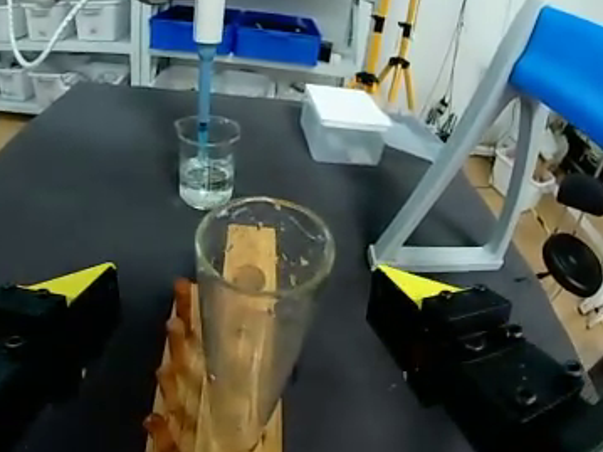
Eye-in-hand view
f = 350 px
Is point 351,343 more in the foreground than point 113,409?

No

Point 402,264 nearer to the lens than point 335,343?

No

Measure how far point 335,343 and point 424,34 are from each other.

Around 237.4 centimetres

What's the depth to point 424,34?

Around 204.9 centimetres

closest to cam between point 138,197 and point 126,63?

Point 138,197

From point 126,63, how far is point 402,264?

Around 201.9 centimetres

